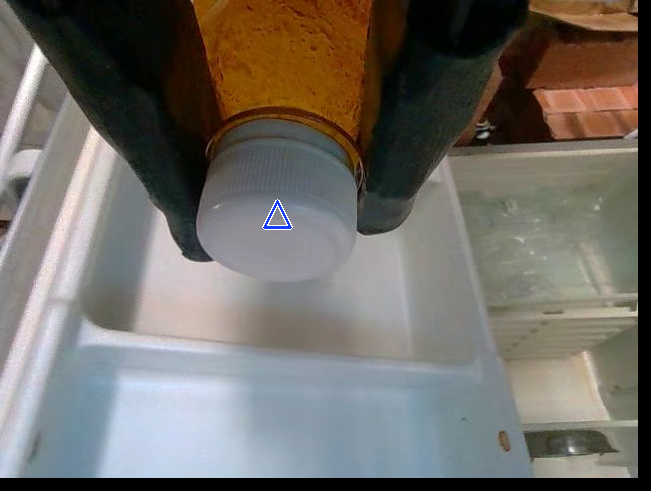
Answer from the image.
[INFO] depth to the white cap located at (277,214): 63 millimetres
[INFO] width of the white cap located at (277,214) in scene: 27 millimetres
